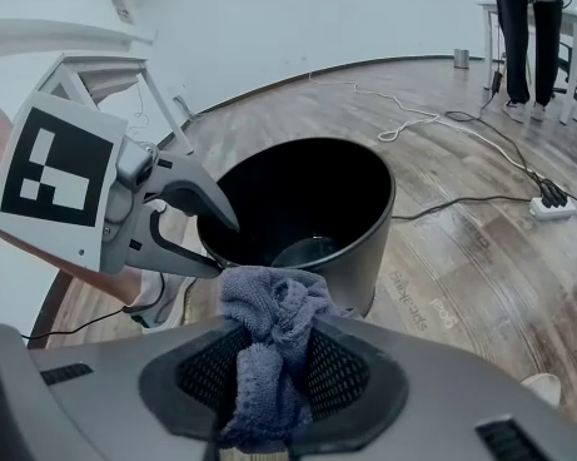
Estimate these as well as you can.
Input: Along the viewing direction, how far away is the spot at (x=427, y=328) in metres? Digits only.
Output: 0.272
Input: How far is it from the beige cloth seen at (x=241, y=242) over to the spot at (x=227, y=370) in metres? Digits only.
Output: no beige cloth in this image
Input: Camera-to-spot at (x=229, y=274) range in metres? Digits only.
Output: 0.102
